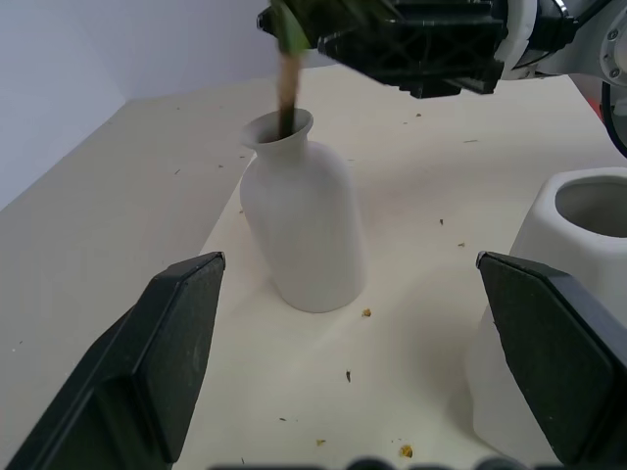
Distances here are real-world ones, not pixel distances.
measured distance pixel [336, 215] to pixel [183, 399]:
17.9 cm
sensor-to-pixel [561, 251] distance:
12.5 cm
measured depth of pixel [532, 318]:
7.9 cm
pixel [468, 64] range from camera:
15.6 cm
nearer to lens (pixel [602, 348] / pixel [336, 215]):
pixel [602, 348]
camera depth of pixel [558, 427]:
7.1 cm
